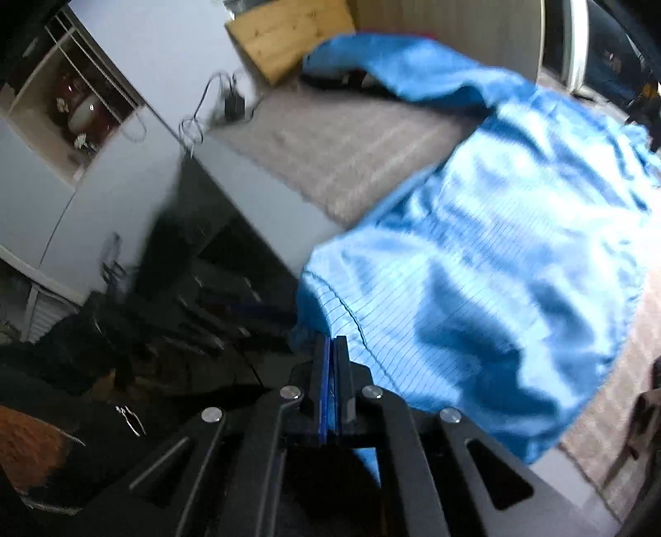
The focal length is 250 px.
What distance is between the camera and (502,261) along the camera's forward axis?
169 mm

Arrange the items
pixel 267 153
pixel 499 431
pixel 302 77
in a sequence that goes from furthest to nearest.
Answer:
1. pixel 302 77
2. pixel 267 153
3. pixel 499 431

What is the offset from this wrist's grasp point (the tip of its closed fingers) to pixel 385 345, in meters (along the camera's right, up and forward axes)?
(0.036, -0.010, 0.031)

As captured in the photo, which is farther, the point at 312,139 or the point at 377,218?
the point at 312,139

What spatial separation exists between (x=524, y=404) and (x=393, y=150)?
0.299 metres

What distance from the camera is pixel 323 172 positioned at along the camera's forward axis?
30.2 cm

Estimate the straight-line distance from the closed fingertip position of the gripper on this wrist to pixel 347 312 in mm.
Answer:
35

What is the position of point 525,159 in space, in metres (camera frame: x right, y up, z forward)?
(0.220, 0.129, 0.199)

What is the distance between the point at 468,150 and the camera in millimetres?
208

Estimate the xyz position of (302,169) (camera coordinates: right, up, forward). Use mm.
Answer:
(-36, 139, 316)

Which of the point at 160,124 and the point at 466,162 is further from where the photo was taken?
the point at 160,124

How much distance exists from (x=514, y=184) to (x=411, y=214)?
4.81 inches

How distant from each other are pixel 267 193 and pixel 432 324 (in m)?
0.259

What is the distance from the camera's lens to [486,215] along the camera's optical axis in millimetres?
185

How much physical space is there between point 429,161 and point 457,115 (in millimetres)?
123

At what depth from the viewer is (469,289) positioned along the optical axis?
0.518 feet

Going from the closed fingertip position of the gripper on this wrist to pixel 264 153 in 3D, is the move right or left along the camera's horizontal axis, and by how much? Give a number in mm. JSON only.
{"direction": "left", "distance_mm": 105}

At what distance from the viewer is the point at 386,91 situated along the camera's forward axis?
1.169 feet

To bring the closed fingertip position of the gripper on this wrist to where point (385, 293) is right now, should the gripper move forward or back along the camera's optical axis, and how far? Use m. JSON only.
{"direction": "forward", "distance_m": 0.041}

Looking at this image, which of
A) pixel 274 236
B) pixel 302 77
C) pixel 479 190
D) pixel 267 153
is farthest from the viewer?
pixel 302 77

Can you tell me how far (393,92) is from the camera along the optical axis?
0.350m

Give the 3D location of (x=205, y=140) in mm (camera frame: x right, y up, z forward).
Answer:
(-294, 319, 490)

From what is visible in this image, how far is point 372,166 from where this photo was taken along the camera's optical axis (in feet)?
0.926

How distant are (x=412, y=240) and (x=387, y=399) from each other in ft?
0.470

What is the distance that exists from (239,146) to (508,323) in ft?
1.576

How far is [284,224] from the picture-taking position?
284 mm

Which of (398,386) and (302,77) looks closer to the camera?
(398,386)
